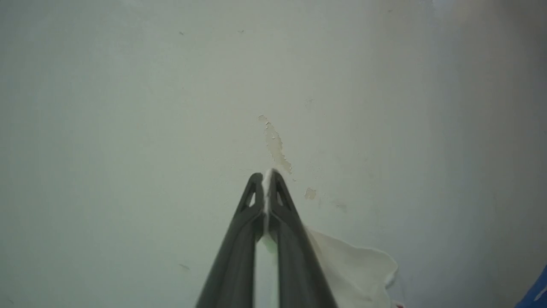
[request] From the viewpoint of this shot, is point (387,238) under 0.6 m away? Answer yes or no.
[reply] yes
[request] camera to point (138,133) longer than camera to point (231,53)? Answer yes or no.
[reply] no
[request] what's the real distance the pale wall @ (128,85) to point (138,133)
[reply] 0.065 m
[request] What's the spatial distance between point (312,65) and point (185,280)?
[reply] 0.350 m
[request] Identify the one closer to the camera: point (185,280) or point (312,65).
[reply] point (185,280)
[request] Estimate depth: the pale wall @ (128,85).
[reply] 0.275 m
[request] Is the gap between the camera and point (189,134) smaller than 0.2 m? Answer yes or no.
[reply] no
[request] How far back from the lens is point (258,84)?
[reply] 0.319 m
